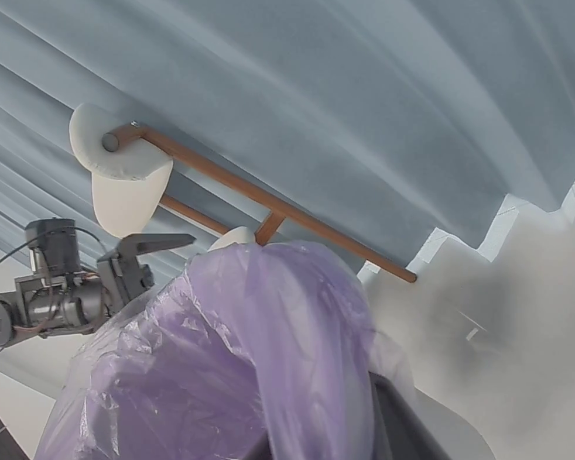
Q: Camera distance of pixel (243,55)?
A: Around 14.4 inches.
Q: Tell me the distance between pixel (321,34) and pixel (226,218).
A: Around 22.4 inches.
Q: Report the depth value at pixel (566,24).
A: Around 9.0 inches.
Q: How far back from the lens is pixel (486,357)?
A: Around 17.3 inches.
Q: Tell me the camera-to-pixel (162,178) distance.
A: Around 27.0 inches.
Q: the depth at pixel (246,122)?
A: Around 21.1 inches.
